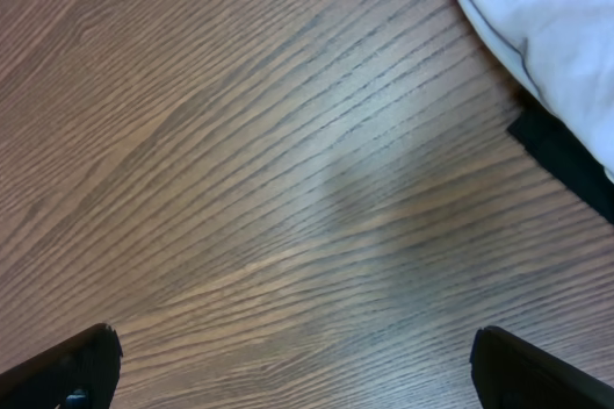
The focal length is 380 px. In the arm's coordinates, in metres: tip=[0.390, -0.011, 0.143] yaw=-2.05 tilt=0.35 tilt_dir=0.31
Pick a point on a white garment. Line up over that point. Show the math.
White garment: at (583, 48)
Spot straight below the gripper: (355, 219)
Gap right in the image: about 0.096 m
Gap up in the image: about 0.089 m
Image right, in the arm's axes = (cos(yaw), sin(yaw)) = (cos(-2.05), sin(-2.05)) = (-0.461, -0.887)
Image up, in the arm's axes = (-sin(yaw), cos(yaw)) = (0.887, -0.461)
Move = gap right * image right + gap up * image up = 0.096 * (-0.461, -0.887) + 0.089 * (0.887, -0.461) = (0.035, -0.126) m
Goal = tip + move = (0.390, -0.011) + (0.035, -0.126) = (0.425, -0.137) m
Distance to move = sqrt(0.035^2 + (-0.126)^2) = 0.131 m
Lined up before moving (within 0.02 m)? 0.131 >= 0.02, so no
